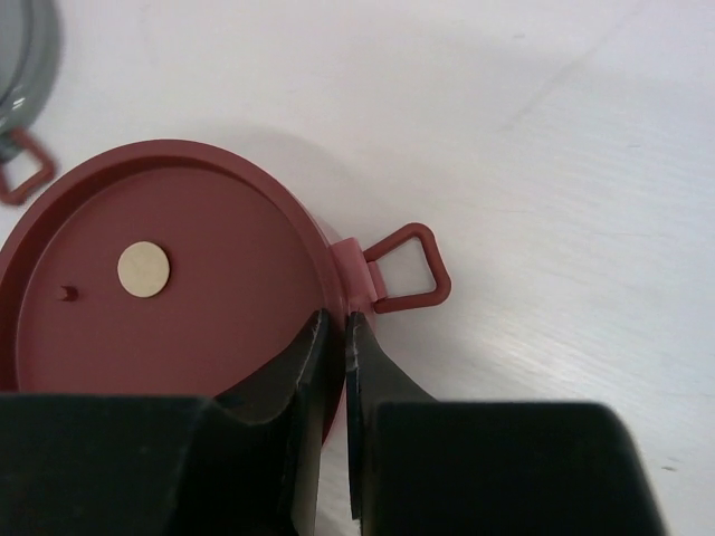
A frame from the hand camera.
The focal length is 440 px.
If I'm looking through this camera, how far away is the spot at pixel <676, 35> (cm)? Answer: around 20.1 centimeters
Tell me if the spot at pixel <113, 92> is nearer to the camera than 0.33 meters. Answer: yes
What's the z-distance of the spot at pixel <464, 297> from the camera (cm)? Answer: around 20.4 centimeters
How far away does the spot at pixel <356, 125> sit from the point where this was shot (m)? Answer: around 0.221 meters
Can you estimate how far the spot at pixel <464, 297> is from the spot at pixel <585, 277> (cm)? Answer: around 5.5 centimeters
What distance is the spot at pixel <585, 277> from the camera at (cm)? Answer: around 19.6 centimeters
